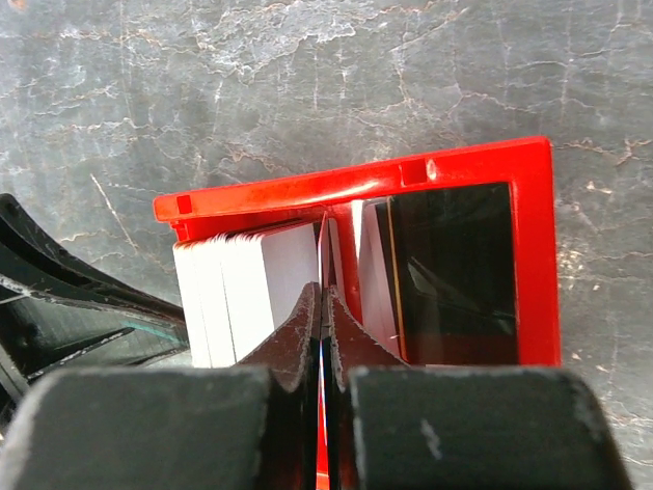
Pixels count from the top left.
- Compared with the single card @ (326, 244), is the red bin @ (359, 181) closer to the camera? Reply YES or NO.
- YES
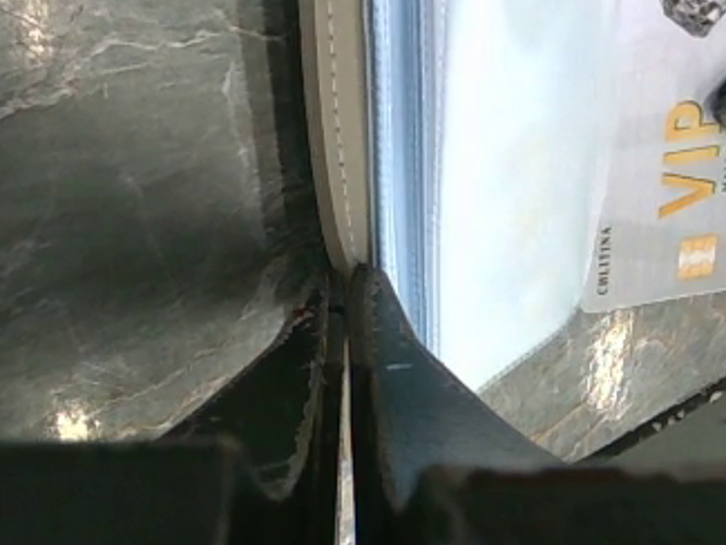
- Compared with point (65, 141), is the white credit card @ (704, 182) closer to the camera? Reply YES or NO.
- NO
